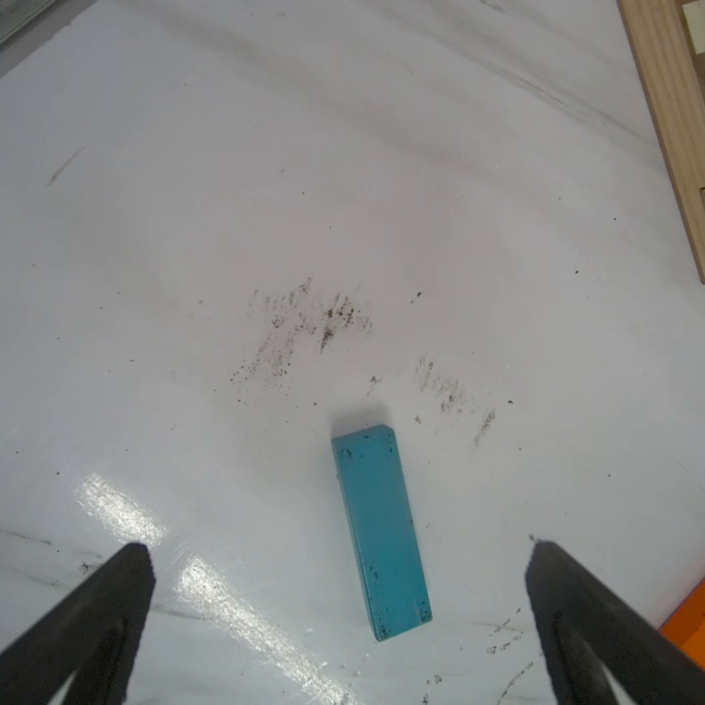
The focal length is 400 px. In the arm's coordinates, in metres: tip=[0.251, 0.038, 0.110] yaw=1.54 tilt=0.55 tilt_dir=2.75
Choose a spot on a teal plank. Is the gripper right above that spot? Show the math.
Teal plank: at (380, 530)
Spot straight below the gripper: (299, 463)
Offset right in the picture ≈ 0.037 m
Offset up in the picture ≈ -0.028 m
Picture right, in the arm's axes = (cos(yaw), sin(yaw)) = (cos(1.54), sin(1.54)) = (0.031, 1.000)
Picture up, in the arm's axes = (-sin(yaw), cos(yaw)) = (-1.000, 0.031)
Move = offset right * picture right + offset up * picture up = 0.037 * (0.031, 1.000) + (-0.028) * (-1.000, 0.031) = (0.029, 0.036) m
Goal = tip + move = (0.251, 0.038) + (0.029, 0.036) = (0.280, 0.074) m
Distance to move = sqrt(0.029^2 + 0.036^2) = 0.046 m
Lined up (within 0.02 m)? 0.046 >= 0.02, so no
